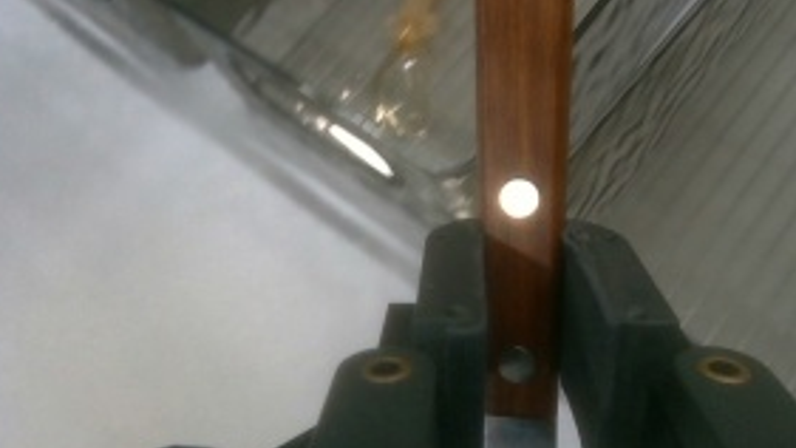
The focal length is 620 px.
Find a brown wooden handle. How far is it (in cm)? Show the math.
Location: (536, 32)
Endpoints: (480, 153), (565, 153)
Size in the image = 565 - 480 = 85 px
Physical size ≈ 1.1 cm
Distance from the camera = focal length · physical size / size in the image = 620 · 1.1 / 85 = 8.0 cm
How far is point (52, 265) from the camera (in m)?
0.277
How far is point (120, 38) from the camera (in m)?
0.328
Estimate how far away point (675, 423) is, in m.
0.067
